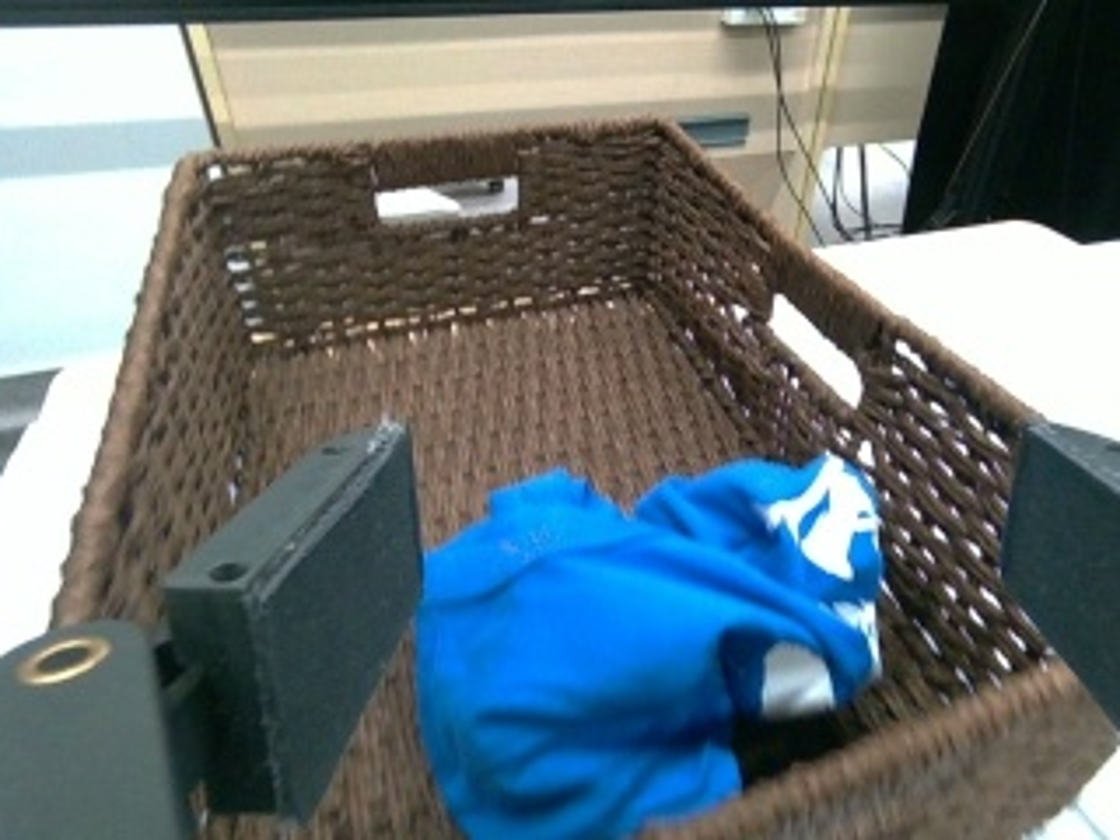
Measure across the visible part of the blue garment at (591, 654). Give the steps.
Actual size ≈ 13.9 cm
Opposite edges: (416, 664), (874, 638)
Apparent size = √((874 − 416)² + (664 − 638)²) = 459 px
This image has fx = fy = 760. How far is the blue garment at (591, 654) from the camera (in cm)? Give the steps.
Distance from the camera = focal length × actual size / apparent size = 760 × 13.9 / 459 = 23.0 cm
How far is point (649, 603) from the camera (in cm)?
21.3
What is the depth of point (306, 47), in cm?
123.2
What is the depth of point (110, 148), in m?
1.167
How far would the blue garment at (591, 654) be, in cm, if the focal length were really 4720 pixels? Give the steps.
Distance from the camera = focal length × actual size / apparent size = 4720 × 13.9 / 459 = 142.9 cm
